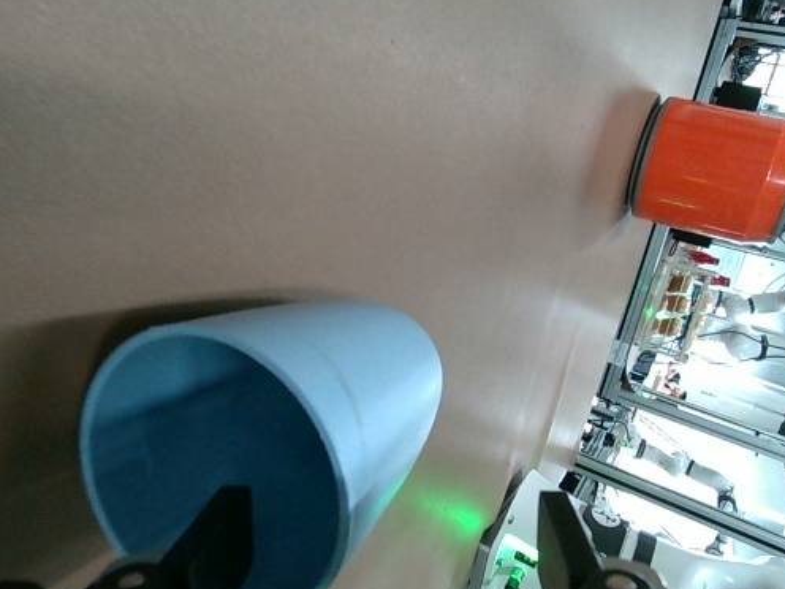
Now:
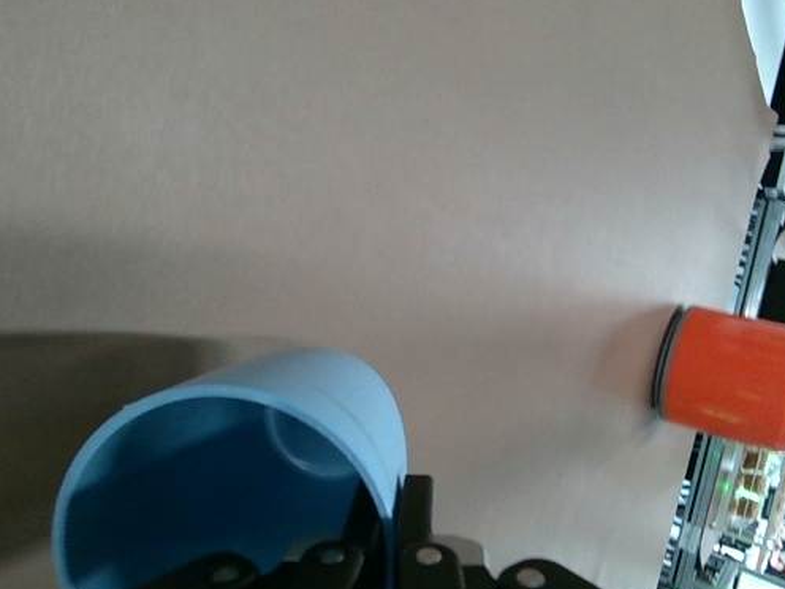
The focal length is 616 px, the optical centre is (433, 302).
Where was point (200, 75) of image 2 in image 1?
out of view
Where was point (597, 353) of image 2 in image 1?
[604, 119]
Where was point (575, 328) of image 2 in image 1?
[596, 79]
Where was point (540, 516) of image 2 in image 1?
[545, 285]
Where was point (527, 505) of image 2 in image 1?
[539, 269]
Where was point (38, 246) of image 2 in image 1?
out of view
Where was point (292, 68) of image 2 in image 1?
out of view
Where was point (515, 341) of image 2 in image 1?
[555, 68]
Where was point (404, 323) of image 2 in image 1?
out of view
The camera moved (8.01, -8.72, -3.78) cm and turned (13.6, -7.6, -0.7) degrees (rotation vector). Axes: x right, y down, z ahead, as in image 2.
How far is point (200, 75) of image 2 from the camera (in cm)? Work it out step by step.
Match in image 1: out of view, so can't triangulate
Depth: about 21.2 cm
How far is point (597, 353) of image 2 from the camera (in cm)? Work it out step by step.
Match in image 1: (604, 119)
Lens distortion: small
Without the rotation = (604, 119) rotated by (-13.6, 7.6, 0.7) degrees = (688, 268)
Disparity in x = 688 - 597 = 91 px
Pixels from centre = 688 - 433 = 255 px
Depth = (focal length * move right - pixels from centre * move ahead) / disparity = (616 * 8.01 - 255 * (-3.78)) / 91 = (4934.16 - (-963.9)) / 91 = 5898.06 / 91 = 64.8 cm
